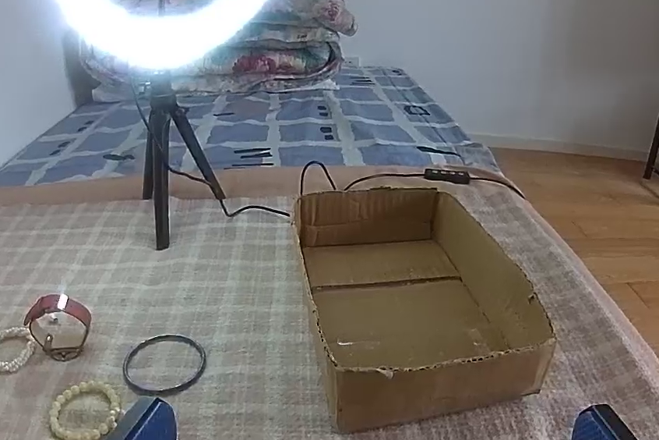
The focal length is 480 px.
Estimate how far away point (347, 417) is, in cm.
31.3
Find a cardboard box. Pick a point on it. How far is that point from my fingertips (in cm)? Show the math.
Where the fingertips would meet: at (374, 393), depth ≈ 12.9 cm
Cardboard box: at (428, 322), depth ≈ 42.6 cm
Forward = object depth − fingertip depth = 42.6 − 12.9 = 29.7 cm
Right of the fingertips ≈ 5.2 cm
Down from the fingertips ≈ 1.9 cm
Total distance = √(forward² + right² + down²) = √(29.7² + 5.2² + 1.9²) = 30.2 cm
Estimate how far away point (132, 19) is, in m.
0.437
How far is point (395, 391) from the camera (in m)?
0.302
